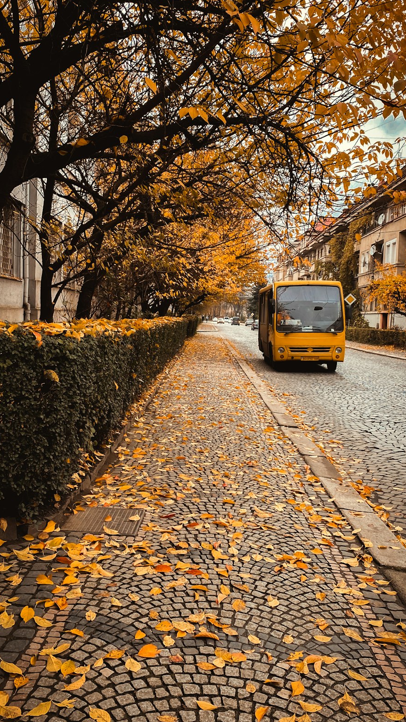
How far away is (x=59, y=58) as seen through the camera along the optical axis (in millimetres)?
4421

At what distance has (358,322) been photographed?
147 ft

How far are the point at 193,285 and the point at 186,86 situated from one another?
958cm

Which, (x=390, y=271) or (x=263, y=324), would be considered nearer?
(x=263, y=324)

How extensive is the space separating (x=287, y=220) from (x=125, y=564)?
4864 mm

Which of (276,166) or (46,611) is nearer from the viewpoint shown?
(46,611)

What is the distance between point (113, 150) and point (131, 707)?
680 cm

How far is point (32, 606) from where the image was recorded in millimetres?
2908

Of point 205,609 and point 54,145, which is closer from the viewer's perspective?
point 205,609

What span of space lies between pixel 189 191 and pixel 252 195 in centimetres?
128

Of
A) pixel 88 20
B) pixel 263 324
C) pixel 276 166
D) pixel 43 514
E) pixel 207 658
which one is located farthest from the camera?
pixel 263 324

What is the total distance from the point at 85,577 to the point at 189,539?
88 cm

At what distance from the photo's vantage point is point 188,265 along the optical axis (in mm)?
12968

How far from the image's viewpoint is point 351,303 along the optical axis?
43.7 meters

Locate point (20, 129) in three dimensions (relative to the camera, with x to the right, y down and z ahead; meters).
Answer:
(-1.73, -2.18, 4.89)

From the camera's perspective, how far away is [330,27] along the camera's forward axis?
384 cm

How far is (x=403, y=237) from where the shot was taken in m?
37.2

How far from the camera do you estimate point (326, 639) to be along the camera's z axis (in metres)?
2.78

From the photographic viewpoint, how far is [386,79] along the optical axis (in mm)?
4474

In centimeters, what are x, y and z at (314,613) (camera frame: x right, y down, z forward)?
(63, 144, 303)

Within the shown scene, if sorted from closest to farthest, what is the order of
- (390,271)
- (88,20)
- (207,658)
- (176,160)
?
(207,658) → (88,20) → (176,160) → (390,271)

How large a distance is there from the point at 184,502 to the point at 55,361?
1723mm

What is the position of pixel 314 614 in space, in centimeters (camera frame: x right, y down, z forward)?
(63, 144, 302)
